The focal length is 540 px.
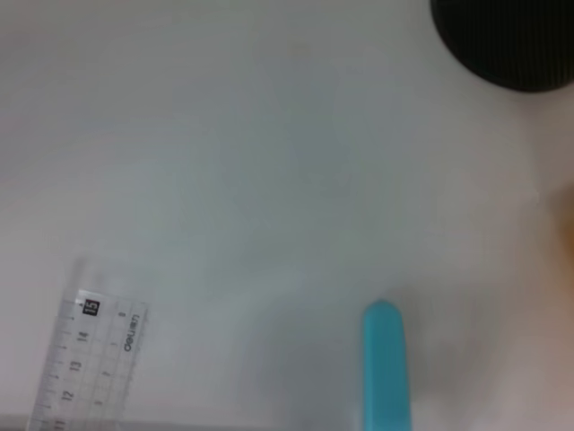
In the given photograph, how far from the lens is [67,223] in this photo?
0.680 ft

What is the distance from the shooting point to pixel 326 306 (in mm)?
206

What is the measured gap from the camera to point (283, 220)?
0.212m

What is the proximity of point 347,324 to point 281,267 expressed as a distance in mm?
33

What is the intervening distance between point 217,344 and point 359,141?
3.81 inches

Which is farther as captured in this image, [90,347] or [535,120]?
[535,120]

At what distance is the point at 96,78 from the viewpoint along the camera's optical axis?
0.219 metres

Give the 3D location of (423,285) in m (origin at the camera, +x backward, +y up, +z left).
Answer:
(-0.210, -0.027, -0.050)

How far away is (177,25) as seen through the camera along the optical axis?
22.6 cm

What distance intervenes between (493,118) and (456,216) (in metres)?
0.045

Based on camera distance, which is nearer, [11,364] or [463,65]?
[11,364]

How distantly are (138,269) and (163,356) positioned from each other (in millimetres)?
34

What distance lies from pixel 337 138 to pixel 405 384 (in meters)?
0.097

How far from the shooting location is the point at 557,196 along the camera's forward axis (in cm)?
22.0

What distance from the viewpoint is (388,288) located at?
0.685ft

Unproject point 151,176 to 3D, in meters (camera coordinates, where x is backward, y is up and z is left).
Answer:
(-0.212, 0.016, 0.055)

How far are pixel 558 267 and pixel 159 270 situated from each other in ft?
0.506

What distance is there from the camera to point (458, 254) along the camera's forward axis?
0.213 metres

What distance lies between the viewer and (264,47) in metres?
0.226

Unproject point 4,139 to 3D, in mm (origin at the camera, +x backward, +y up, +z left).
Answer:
(-212, 30, 112)
